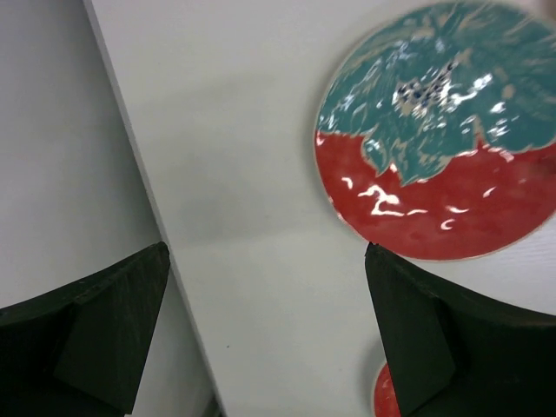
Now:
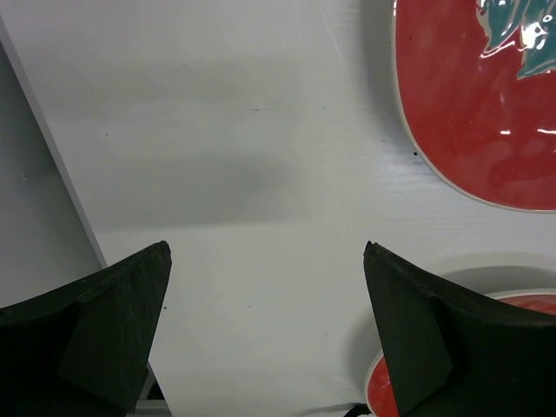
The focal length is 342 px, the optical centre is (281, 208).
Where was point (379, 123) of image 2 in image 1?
[334, 216]
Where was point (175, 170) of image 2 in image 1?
[227, 251]
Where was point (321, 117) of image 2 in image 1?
[301, 216]
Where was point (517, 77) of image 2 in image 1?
[400, 186]
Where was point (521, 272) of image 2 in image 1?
hidden
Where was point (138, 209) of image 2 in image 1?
[208, 275]
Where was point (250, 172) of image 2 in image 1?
[268, 249]
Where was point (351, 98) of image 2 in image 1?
[315, 204]
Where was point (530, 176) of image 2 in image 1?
[427, 240]
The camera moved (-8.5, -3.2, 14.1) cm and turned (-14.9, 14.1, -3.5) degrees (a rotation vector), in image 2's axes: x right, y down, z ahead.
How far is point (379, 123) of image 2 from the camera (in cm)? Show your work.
In image 1: (334, 216)
Lens distortion: small
Corrected for the turn = (334, 216) rotated by (14.9, -14.1, 3.5) degrees = (251, 126)
Disparity in x = 251 - 379 = -128 px
Pixels from centre = 251 - 281 = -30 px
Depth = (focal length * move right - pixels from centre * move ahead) / disparity = (342 * (-8.5) - (-30) * 14.1) / (-128) = (-2907 - (-423)) / (-128) = -2484 / (-128) = 19.4 cm
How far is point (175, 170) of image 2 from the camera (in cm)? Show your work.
In image 1: (227, 251)
Lens distortion: small
Corrected for the turn = (227, 251) rotated by (14.9, -14.1, 3.5) degrees = (135, 155)
Disparity in x = 135 - 175 = -40 px
Pixels from centre = 135 - 281 = -146 px
Depth = (focal length * move right - pixels from centre * move ahead) / disparity = (342 * (-8.5) - (-146) * 14.1) / (-40) = (-2907 - (-2058.6)) / (-40) = -848.4 / (-40) = 21.2 cm
